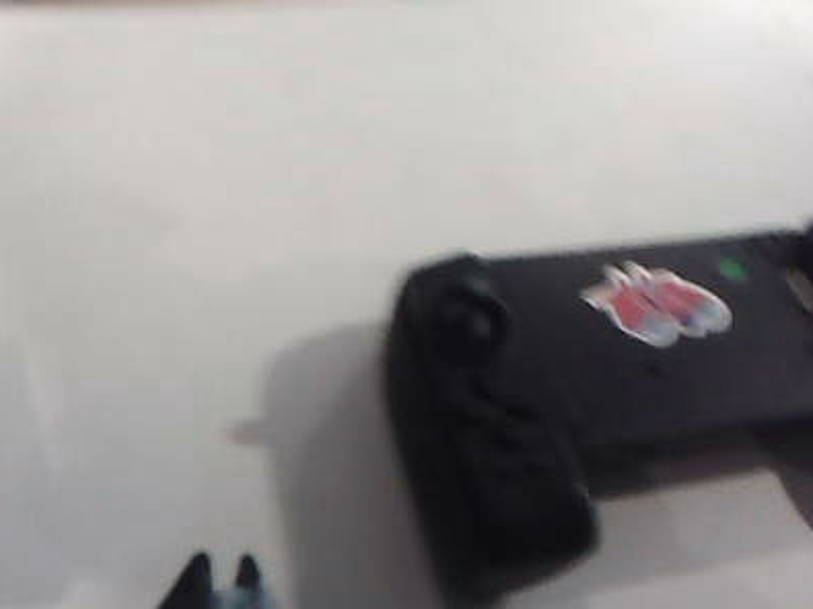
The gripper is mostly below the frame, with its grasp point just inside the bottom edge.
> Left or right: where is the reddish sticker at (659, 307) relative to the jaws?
Confirmed: right.
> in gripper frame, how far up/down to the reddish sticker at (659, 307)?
Shift 0.112m down.
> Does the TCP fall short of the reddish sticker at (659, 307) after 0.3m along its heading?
No.
